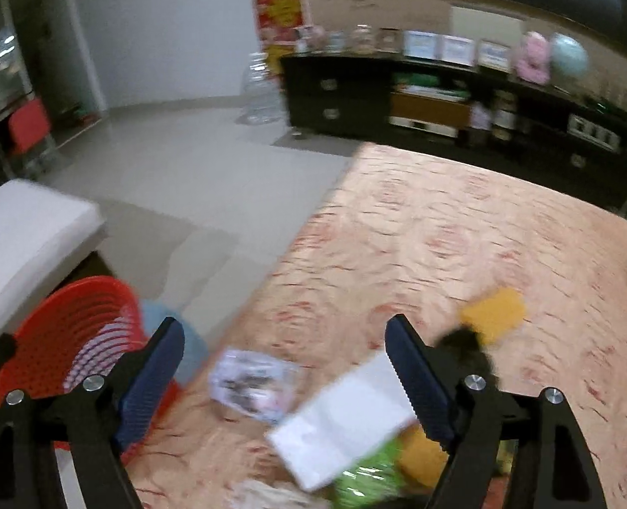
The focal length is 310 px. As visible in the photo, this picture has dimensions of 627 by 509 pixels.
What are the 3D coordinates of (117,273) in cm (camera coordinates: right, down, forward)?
(-68.8, 7.3, 93.0)

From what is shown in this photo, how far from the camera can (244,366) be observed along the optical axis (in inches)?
9.43

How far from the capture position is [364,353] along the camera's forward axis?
0.274 m

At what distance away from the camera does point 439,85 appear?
108.2 cm

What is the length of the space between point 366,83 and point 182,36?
1.615m

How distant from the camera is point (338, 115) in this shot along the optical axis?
1.281 meters

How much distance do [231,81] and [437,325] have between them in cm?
218.6

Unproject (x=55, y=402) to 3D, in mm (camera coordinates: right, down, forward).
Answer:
(-69, 42, 54)

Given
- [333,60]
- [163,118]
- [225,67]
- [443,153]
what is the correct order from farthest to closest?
1. [163,118]
2. [225,67]
3. [443,153]
4. [333,60]

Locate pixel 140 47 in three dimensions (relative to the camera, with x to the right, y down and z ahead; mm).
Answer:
(-1467, -1818, 1913)

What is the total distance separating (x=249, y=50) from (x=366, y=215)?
1846 millimetres

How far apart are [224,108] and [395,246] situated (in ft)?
6.842

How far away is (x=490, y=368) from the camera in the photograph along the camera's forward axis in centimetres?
21.3

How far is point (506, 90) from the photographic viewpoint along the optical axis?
0.875 m

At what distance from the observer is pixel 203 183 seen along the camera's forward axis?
129.0 cm

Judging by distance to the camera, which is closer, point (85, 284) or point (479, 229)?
point (85, 284)

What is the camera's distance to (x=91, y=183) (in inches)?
59.08

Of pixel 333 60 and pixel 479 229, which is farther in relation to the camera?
pixel 333 60

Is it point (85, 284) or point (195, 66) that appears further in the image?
point (195, 66)

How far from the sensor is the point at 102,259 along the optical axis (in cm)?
55.0

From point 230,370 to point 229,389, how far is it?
0.016 m

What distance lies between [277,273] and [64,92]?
4.596 meters

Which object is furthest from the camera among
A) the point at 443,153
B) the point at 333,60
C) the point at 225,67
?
the point at 225,67
